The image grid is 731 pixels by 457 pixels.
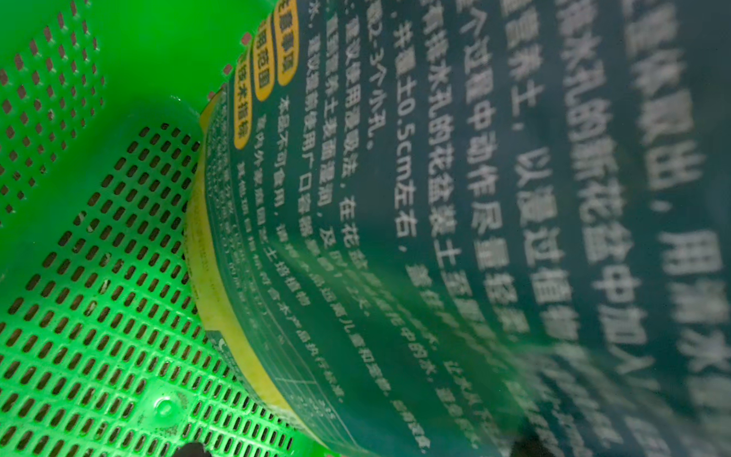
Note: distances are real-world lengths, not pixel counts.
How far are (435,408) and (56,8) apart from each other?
0.617 feet

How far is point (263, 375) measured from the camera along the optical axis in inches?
5.74

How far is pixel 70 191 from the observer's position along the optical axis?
0.621 ft

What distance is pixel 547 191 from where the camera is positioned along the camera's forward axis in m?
0.07

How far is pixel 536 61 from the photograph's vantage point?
0.219 ft

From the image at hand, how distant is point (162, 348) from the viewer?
0.20 meters

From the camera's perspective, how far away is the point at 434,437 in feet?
0.34

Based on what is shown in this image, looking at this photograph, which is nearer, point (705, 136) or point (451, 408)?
point (705, 136)

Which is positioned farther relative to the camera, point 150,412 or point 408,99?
point 150,412

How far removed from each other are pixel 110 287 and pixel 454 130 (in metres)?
0.20

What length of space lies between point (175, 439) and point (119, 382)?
0.04 metres

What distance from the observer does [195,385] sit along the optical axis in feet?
0.69

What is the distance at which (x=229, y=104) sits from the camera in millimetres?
138

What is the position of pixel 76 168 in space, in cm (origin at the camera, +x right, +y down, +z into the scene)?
(-15.2, -2.9, 19.1)

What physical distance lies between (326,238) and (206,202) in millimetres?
78

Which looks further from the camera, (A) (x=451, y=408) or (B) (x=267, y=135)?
(B) (x=267, y=135)

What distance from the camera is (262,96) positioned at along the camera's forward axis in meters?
0.12

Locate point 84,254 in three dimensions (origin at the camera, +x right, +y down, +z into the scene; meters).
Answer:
(-0.147, 0.013, 0.188)

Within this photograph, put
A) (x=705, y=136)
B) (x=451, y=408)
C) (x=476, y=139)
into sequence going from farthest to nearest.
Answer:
(x=451, y=408) → (x=476, y=139) → (x=705, y=136)

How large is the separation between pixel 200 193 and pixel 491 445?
0.482 feet

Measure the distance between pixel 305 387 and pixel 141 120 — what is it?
18.1cm

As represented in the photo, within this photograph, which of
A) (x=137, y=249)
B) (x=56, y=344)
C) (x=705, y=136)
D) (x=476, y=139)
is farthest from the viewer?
(x=137, y=249)

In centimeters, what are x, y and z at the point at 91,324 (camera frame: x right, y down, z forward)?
(-14.1, 4.6, 18.4)
